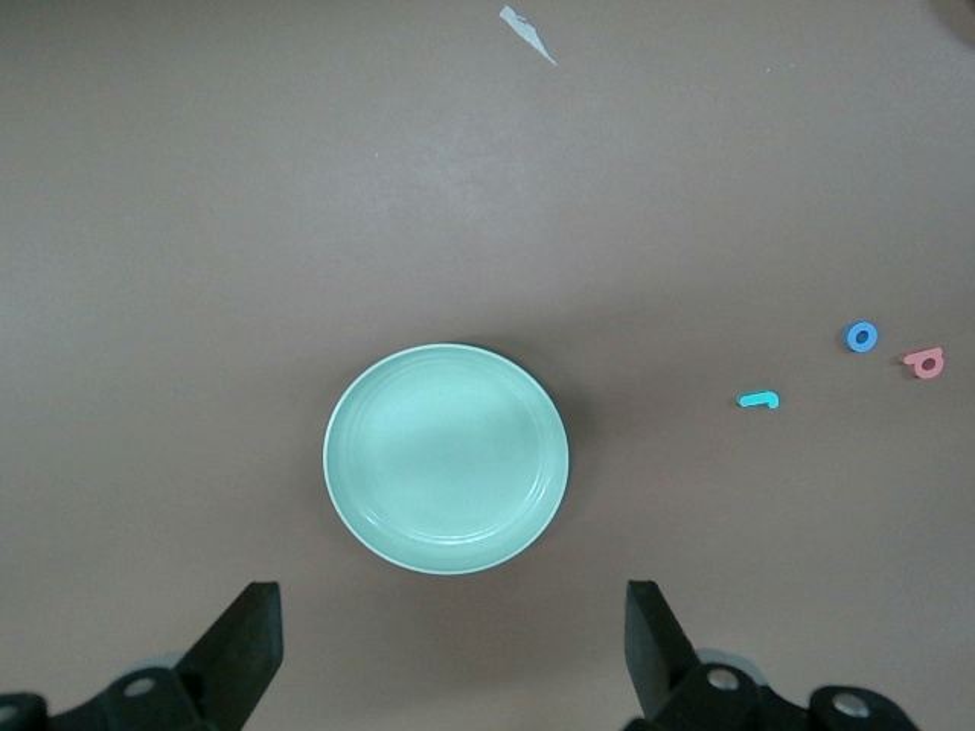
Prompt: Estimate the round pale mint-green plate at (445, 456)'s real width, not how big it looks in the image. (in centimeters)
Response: Around 19.9cm

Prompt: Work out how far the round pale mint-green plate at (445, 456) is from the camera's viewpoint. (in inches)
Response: Around 19.6in

